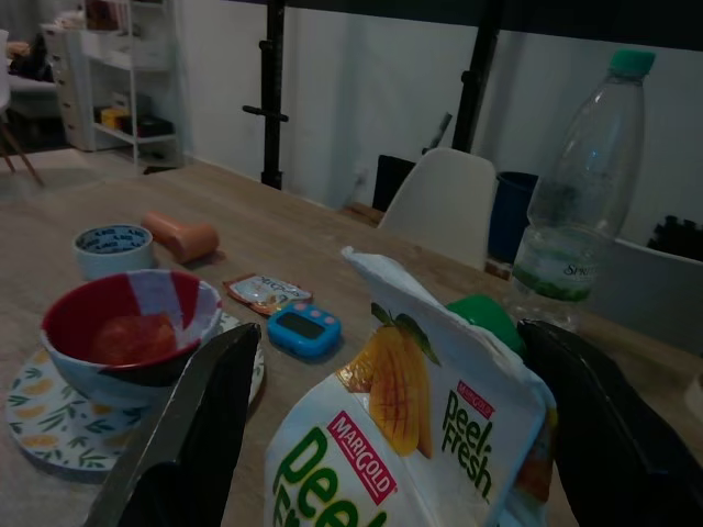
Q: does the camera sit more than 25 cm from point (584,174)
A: Yes
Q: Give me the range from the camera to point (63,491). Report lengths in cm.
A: 28.7
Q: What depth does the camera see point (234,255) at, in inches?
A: 23.0
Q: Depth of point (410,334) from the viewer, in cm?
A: 10.4
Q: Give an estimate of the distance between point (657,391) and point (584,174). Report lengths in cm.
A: 24.8
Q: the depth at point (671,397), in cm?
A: 44.7
